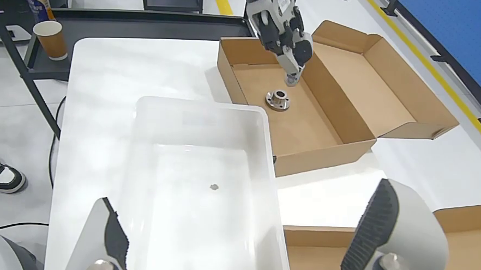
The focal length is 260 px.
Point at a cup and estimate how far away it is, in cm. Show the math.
Pixel: (50, 36)
Edge pixels: (46, 21), (54, 60)
Size in the image = √((54 − 46)² + (60 − 21)²) = 40 px
Actual size ≈ 11.7 cm
Depth = focal length × actual size / size in the image = 260 × 11.7 / 40 = 76.0 cm
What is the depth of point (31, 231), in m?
0.96
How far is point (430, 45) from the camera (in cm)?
207.9
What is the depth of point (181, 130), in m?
0.45
